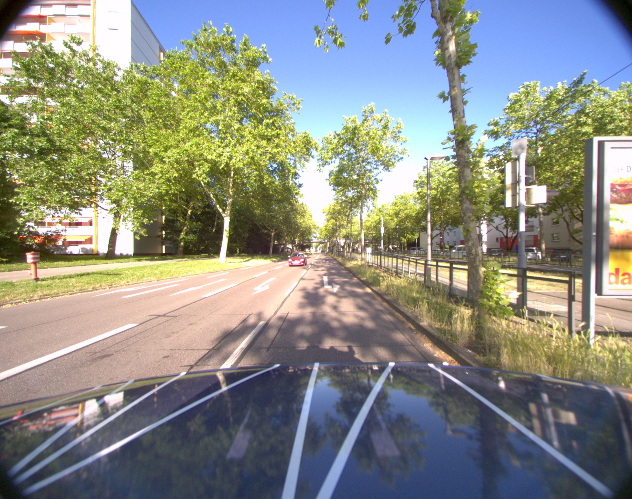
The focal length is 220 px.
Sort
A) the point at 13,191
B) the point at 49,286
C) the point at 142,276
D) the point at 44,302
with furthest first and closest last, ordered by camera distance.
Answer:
the point at 13,191
the point at 142,276
the point at 49,286
the point at 44,302

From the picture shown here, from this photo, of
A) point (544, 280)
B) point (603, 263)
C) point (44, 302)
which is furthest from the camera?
point (44, 302)

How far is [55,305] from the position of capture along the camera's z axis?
25.1ft

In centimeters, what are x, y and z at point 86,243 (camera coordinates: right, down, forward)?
(-3629, -131, 3488)

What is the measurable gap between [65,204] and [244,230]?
34.2 meters

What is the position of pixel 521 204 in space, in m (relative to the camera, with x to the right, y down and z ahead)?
(4.56, -1.07, 4.94)

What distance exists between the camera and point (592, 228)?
2.70 m

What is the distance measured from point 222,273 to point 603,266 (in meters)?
18.4

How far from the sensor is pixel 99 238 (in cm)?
3395

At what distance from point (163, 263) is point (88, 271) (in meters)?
5.77

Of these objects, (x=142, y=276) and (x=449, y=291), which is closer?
(x=449, y=291)

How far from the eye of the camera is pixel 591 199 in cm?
271

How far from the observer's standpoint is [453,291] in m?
5.72

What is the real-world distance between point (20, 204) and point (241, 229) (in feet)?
108

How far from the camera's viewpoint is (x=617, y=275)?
105 inches

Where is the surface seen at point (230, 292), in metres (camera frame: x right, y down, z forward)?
(-3.65, 1.73, 9.36)

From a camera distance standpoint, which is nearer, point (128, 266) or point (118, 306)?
point (118, 306)

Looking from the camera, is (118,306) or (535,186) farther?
(118,306)

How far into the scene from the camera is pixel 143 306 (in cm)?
738

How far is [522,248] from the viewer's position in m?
4.92

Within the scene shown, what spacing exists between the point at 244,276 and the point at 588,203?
1494 centimetres

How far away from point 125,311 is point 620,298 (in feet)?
34.2

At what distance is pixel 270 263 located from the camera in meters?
29.9
